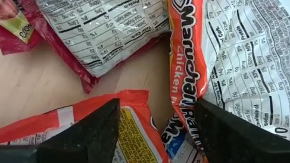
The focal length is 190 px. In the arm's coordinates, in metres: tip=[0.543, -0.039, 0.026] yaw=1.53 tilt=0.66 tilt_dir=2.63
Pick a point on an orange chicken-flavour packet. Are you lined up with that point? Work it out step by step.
Orange chicken-flavour packet: at (238, 52)
Spot straight below the gripper: (150, 106)
Offset right in the picture ≈ 0.043 m
Offset up in the picture ≈ 0.030 m
Picture right, in the arm's axes = (cos(yaw), sin(yaw)) = (cos(1.53), sin(1.53)) = (0.041, 0.999)
Picture up, in the arm's axes = (-sin(yaw), cos(yaw)) = (-0.999, 0.041)
Move = offset right × picture right + offset up × picture up = 0.043 × (0.041, 0.999) + 0.030 × (-0.999, 0.041) = (-0.028, 0.044) m
New position = tip + move = (0.543, -0.039) + (-0.028, 0.044) = (0.515, 0.005) m
Length of the move = √((-0.028)² + 0.044²) = 0.052 m
Lined up (within 0.02 m)? 0.052 ≥ 0.02, so no
